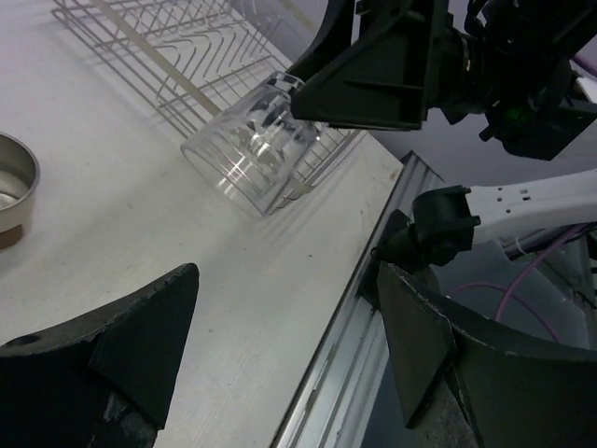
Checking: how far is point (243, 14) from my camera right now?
~73.0 centimetres.
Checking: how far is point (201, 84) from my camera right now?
~54.5 centimetres.
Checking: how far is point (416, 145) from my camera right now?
~75.9 centimetres.
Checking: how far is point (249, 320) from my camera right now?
~41.0 centimetres.
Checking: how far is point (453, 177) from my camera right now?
~77.0 centimetres.
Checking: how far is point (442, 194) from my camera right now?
~47.6 centimetres.
